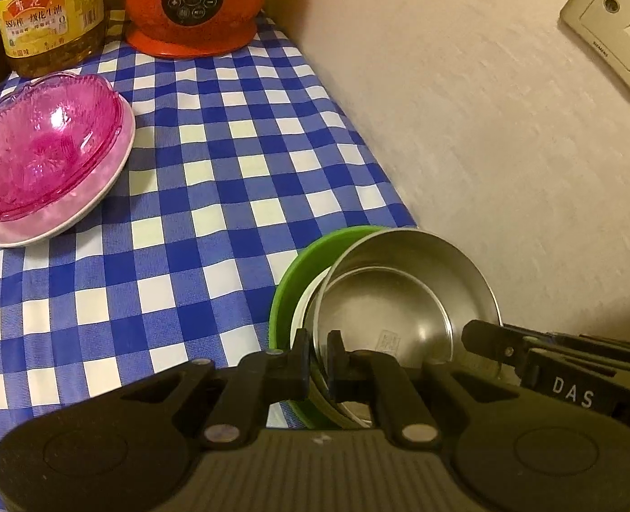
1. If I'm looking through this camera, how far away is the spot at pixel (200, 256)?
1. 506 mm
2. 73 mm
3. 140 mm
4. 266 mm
4
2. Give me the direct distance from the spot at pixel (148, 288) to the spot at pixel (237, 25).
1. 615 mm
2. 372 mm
2
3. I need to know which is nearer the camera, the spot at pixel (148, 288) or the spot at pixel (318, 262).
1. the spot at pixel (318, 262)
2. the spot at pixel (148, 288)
1
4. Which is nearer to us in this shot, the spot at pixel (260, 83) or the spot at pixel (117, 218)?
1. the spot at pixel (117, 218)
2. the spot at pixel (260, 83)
1
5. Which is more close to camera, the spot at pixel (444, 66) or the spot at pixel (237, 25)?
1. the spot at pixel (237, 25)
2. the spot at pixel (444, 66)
2
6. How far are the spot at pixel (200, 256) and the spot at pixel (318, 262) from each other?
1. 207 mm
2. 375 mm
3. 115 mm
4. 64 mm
3
